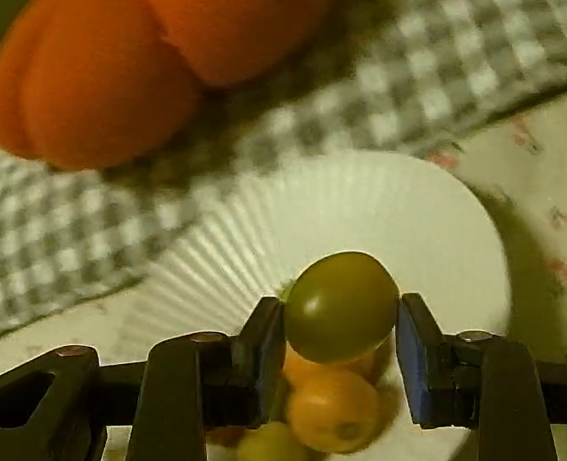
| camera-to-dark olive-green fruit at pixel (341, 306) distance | 0.135 metres |
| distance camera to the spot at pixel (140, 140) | 0.376 metres |
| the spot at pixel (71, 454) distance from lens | 0.074 metres |
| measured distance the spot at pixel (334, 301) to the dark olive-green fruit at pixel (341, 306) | 0.002 metres |
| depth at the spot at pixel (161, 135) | 0.378 metres |
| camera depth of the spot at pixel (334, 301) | 0.135 metres |
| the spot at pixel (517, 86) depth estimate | 0.291 metres |
